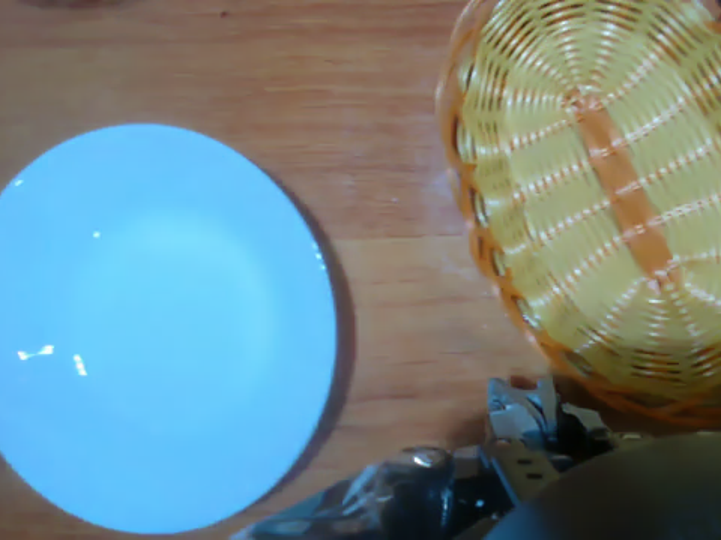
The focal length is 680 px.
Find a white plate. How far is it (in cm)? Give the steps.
Pixel: (137, 324)
Edges: (20, 173), (275, 484)
Span in pixels = sqrt((275 - 20)^2 + (484 - 173)^2) = 402 px
True span: about 20.2 cm
Distance = focal length * true span / span in pixels = 680 * 20.2 / 402 = 34.2 cm
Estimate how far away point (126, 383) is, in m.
0.36
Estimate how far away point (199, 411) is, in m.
0.36
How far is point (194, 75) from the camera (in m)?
0.37
